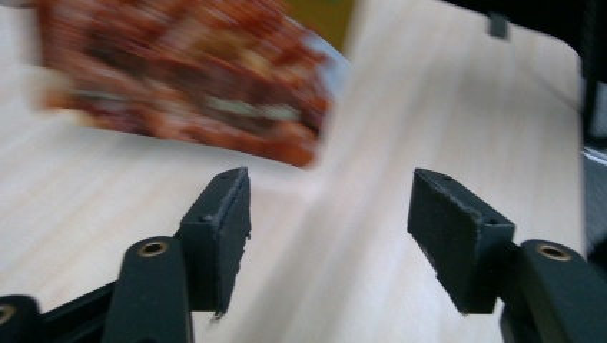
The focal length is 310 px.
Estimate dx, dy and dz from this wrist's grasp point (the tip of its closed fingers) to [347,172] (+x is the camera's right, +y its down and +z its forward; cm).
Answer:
(2.0, -0.7, 10.1)

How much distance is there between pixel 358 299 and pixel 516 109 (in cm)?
21.9

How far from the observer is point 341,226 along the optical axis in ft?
0.629

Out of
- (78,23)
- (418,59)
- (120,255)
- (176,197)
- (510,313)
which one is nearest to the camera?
(510,313)

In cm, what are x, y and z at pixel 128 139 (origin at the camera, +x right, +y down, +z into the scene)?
(-12.2, -2.2, 21.4)

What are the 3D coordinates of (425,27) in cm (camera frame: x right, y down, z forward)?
(12.8, -15.1, 32.5)

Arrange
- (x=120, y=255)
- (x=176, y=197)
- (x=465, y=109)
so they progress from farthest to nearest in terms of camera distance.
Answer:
(x=465, y=109) → (x=176, y=197) → (x=120, y=255)

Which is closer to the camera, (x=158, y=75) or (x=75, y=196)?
(x=158, y=75)

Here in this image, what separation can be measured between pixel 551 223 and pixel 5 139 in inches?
14.50

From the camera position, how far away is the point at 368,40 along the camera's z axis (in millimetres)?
302

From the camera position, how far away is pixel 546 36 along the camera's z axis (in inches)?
13.24

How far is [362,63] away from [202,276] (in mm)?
256

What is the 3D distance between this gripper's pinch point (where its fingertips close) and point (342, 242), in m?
0.082

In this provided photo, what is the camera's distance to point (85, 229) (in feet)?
0.582

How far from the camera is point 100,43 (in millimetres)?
155

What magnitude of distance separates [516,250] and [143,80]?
0.176m

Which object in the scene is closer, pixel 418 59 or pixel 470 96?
pixel 470 96

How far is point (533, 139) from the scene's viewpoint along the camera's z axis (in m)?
0.247

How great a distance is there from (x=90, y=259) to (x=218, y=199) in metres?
0.137

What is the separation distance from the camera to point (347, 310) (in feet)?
0.543

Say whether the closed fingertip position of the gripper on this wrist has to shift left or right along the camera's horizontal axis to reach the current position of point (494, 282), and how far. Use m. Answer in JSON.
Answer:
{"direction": "right", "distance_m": 0.035}

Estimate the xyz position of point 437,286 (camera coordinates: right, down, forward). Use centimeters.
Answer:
(7.6, 6.6, 17.6)

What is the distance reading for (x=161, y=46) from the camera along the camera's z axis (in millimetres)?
156

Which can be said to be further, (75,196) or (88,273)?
(75,196)

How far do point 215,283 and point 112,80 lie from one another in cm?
14.5

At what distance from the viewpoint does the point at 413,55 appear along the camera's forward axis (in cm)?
29.6

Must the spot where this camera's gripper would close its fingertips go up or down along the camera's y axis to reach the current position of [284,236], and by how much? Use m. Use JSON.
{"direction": "down", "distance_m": 0.031}
